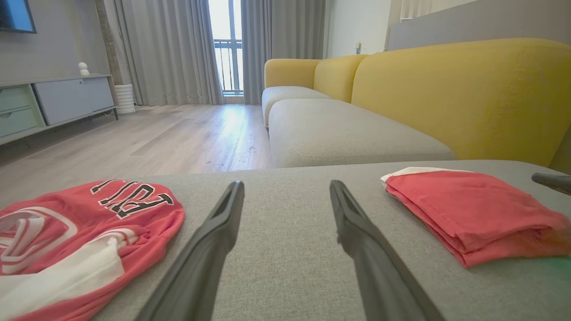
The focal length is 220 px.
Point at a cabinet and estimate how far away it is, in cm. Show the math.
Location: (74, 95)
Edge pixels: (69, 79), (79, 118)
Apparent size = sqrt((79 - 69)^2 + (118 - 79)^2) = 40 px
Physical size: about 34.1 cm
Depth = focal length * physical size / apparent size = 220 * 34.1 / 40 = 187.6 cm
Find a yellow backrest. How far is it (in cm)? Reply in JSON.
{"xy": [446, 88], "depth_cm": 78.1}
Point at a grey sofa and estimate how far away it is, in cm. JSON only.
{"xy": [338, 134], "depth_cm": 72.9}
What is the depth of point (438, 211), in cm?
25.1
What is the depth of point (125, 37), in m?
3.045
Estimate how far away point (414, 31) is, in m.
1.388
